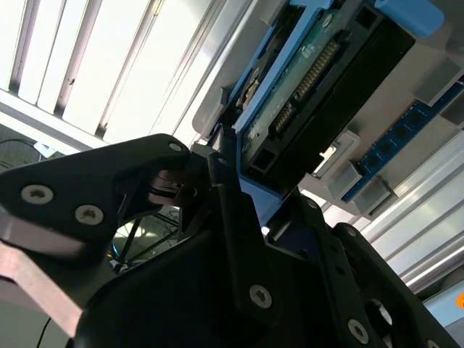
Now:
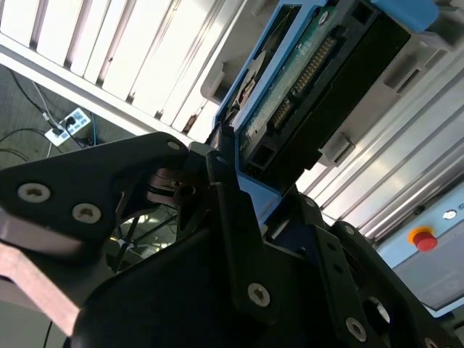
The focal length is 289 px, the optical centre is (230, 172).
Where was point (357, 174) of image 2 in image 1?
[395, 221]
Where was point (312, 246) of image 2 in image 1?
on the gripper
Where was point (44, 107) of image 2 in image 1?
hidden
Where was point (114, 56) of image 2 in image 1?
[76, 76]
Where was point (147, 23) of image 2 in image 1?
[118, 33]
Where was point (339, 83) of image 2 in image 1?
moved
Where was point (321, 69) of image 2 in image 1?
moved
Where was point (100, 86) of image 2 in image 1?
[60, 116]
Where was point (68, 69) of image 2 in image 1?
[15, 94]
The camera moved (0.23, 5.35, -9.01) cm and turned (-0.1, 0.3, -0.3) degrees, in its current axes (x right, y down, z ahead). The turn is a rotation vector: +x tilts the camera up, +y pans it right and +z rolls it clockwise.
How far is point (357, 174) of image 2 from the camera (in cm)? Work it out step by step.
Same point in image 1: (395, 221)
Lens distortion: small
Corrected for the turn = (395, 221) rotated by (0.1, -0.3, 0.3) degrees = (393, 221)
Disparity in y = 221 − 174 = 47 px
Pixels from centre = 221 − 172 = 49 px
Depth = (focal length × move down − pixels from centre × move ahead) / disparity = (289 × 5.35 − 49 × (-9.01)) / 47 = (1546.15 − (-441.49)) / 47 = 1987.64 / 47 = 42.3 cm
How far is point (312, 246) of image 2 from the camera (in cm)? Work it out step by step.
Same point in image 1: it moves with the camera, so can't triangulate
Depth by eye ≈ 9.5 cm
